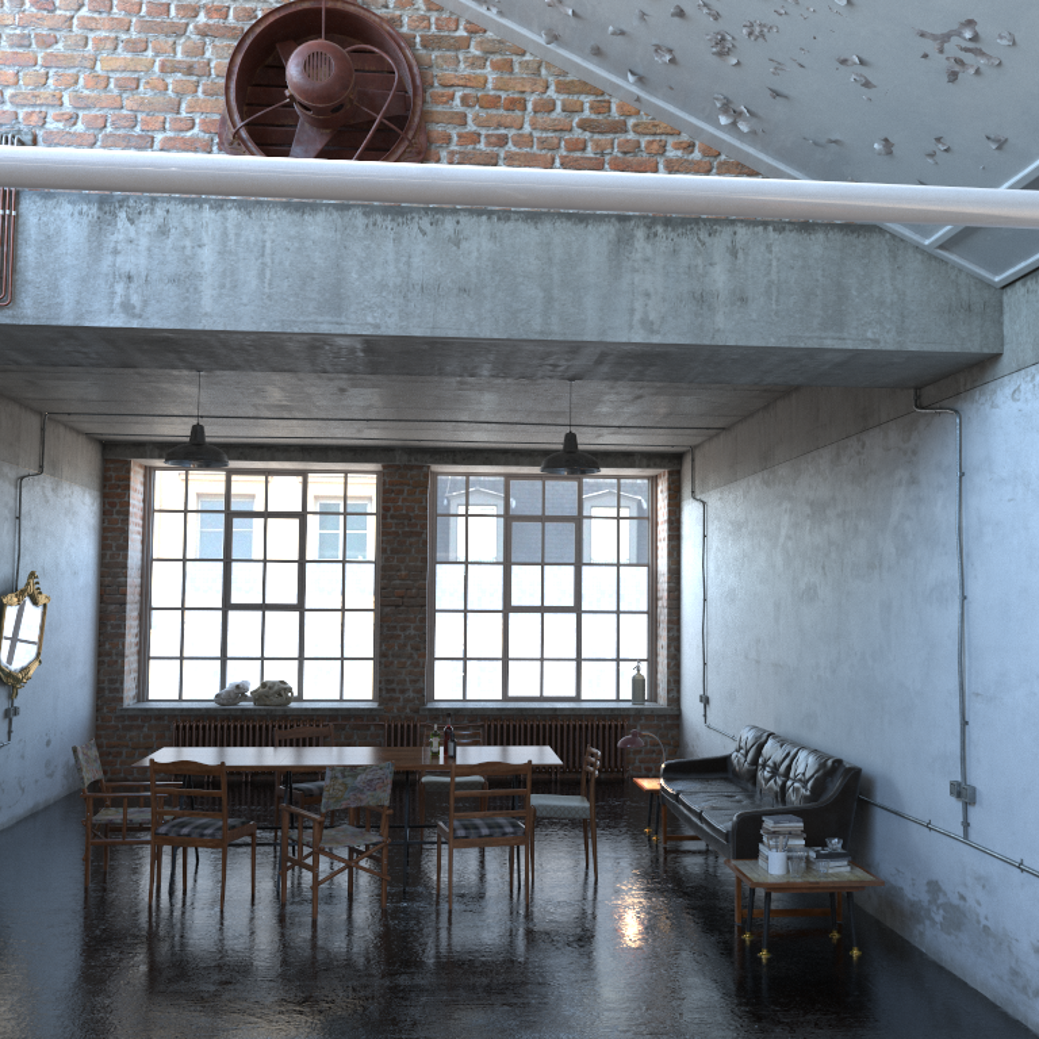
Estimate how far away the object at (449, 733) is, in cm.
933.4
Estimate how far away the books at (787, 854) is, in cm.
748.0
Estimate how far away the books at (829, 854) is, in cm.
746.6
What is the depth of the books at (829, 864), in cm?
746.7
